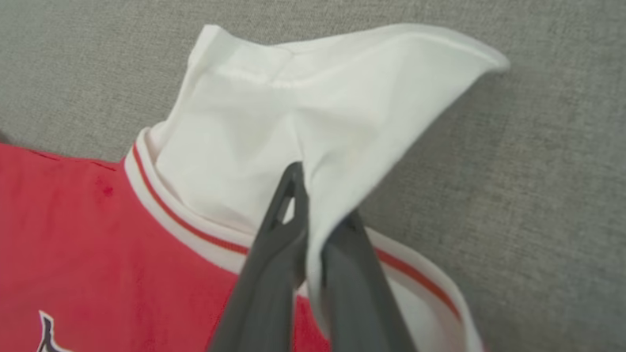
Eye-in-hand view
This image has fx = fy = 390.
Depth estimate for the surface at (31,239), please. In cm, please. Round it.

19 centimetres

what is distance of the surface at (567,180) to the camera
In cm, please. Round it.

10 centimetres

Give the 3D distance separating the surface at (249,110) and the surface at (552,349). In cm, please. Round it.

11 centimetres

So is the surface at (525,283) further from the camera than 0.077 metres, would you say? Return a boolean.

True

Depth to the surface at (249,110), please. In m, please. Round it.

0.13 metres

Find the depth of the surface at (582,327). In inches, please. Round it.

4 inches

